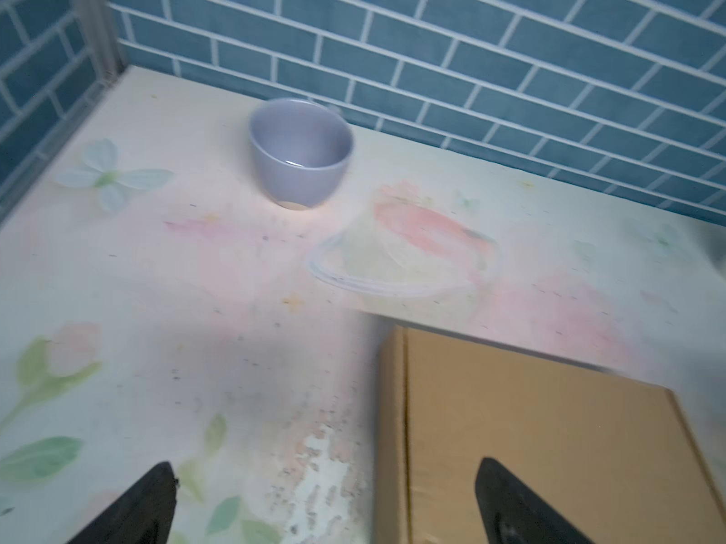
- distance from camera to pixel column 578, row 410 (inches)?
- 10.8 inches.
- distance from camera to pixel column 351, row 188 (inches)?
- 16.8 inches.
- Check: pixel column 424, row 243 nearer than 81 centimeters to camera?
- Yes.
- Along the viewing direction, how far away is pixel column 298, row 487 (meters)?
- 0.227 meters.
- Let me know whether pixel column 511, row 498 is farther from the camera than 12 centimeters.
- No.
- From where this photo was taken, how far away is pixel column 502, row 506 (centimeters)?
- 7.9 centimeters.
